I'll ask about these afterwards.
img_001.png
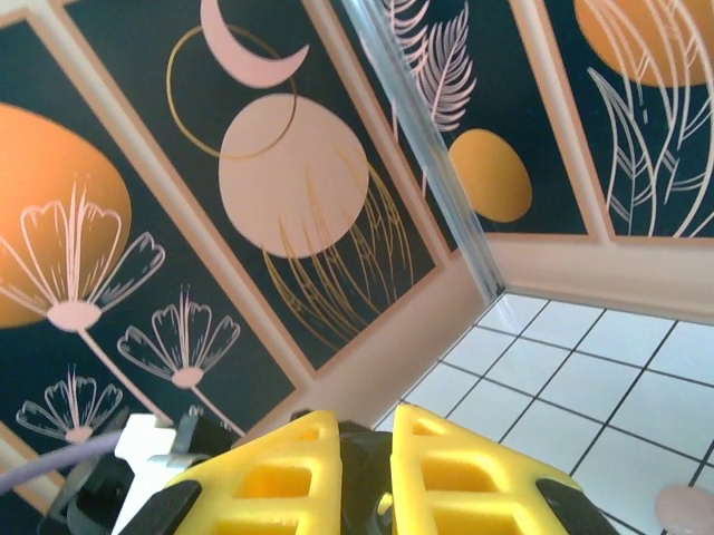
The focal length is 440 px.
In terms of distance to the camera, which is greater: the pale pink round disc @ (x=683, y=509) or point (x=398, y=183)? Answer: point (x=398, y=183)
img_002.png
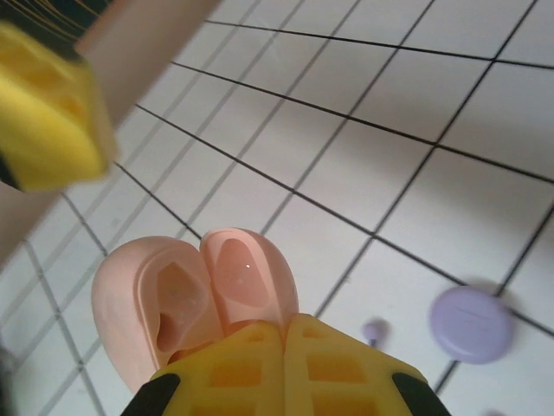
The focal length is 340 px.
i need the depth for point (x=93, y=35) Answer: about 57.8 cm
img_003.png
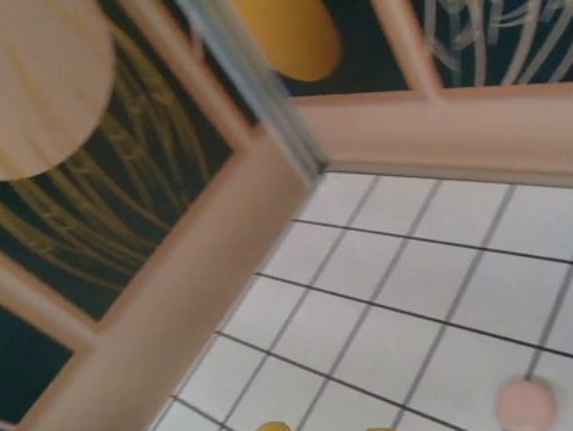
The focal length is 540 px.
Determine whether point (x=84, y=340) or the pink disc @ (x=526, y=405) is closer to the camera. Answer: the pink disc @ (x=526, y=405)
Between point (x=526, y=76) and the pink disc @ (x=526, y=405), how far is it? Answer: about 33.2 cm
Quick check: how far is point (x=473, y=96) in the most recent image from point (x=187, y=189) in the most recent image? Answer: about 39.2 cm
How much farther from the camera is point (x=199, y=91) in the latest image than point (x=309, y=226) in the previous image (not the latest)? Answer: 42.6 cm
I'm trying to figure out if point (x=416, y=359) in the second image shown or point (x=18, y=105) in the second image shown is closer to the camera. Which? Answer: point (x=18, y=105) in the second image shown
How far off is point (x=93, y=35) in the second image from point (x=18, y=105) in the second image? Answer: about 60.9 cm
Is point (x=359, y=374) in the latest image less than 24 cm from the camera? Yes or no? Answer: no
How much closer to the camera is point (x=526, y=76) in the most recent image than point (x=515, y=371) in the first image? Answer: 12.2 cm
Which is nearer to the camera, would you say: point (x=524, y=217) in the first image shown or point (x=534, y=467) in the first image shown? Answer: point (x=534, y=467) in the first image shown
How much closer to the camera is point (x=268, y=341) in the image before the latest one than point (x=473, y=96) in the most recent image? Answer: 53.6 cm
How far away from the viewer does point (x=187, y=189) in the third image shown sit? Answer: about 75.8 cm
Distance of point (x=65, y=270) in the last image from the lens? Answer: about 65.2 cm
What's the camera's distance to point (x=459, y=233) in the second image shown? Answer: about 26.3 cm
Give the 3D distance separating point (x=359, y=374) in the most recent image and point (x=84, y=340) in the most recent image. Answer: about 35.0 cm
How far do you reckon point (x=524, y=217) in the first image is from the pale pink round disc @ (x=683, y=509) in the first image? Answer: about 47.3 cm
